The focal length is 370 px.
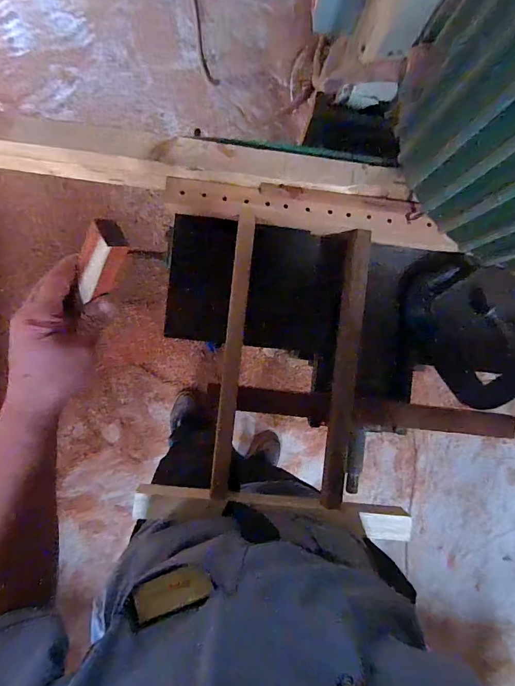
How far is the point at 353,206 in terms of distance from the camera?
1.432ft

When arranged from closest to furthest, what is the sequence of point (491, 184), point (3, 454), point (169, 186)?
point (491, 184), point (3, 454), point (169, 186)

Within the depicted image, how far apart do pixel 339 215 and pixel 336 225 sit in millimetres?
12

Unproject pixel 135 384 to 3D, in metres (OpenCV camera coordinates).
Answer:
(-0.434, 0.150, 1.298)

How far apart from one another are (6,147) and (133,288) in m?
0.871

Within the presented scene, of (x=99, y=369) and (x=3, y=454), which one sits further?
(x=99, y=369)

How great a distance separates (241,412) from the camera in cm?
51.0

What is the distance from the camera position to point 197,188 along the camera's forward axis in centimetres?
42.1

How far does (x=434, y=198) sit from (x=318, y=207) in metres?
0.217

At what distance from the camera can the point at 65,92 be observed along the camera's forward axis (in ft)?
4.128

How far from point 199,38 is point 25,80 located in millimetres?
594

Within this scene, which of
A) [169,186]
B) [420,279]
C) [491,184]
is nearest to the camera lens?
[491,184]

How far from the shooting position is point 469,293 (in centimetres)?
48.5

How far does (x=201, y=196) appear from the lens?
1.400 feet

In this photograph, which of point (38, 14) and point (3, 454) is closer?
point (3, 454)

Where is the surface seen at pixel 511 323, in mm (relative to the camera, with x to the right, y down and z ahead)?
(325, -24, 489)

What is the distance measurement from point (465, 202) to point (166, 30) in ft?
4.875

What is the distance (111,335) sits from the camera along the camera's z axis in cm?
127.3

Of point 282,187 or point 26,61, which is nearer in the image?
point 282,187

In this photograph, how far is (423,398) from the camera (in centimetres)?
49.8

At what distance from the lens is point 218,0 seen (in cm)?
128.2

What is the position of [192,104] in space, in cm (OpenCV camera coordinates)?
(-22.1, -79.8, 127.7)

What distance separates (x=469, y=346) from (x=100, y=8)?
5.076 ft
